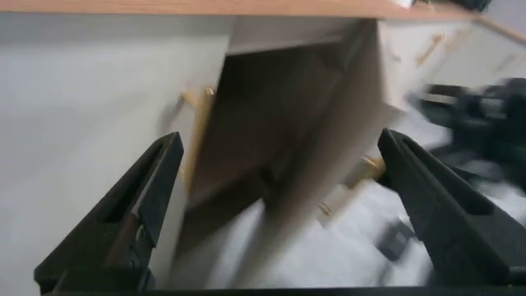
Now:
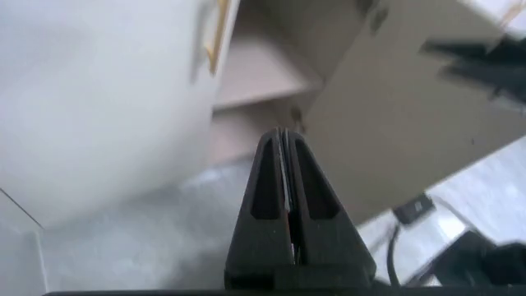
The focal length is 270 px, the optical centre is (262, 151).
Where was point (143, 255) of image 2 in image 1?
out of view
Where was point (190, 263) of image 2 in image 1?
out of view
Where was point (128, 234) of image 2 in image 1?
out of view
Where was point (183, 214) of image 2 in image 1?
out of view
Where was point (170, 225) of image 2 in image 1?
out of view
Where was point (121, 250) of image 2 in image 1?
out of view
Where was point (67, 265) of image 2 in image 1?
out of view
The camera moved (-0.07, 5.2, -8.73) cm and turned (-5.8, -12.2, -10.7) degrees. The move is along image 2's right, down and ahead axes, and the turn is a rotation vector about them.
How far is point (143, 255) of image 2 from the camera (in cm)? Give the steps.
In image 1: out of view, so can't triangulate
Estimated depth ≈ 74.5 cm
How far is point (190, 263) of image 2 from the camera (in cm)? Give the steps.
In image 1: out of view, so can't triangulate
Estimated depth ≈ 79.2 cm
